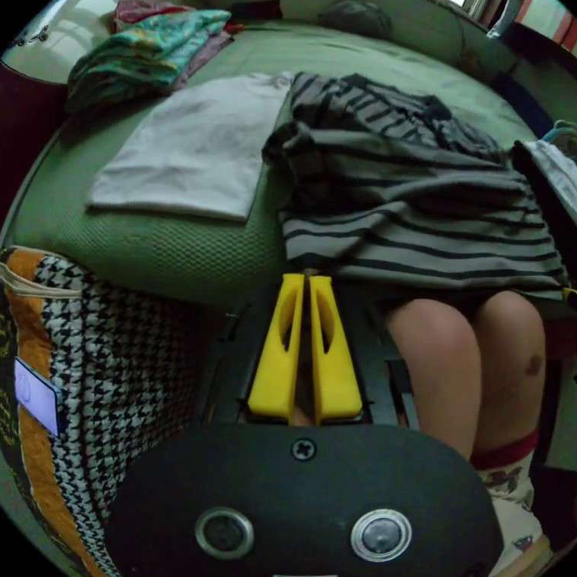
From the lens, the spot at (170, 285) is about 0.316 meters away.
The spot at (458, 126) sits 0.351 meters from the camera.
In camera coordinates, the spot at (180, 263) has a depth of 0.299 meters.
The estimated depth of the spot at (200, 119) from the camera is 0.336 meters.
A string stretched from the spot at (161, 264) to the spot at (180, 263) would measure 0.034 meters.
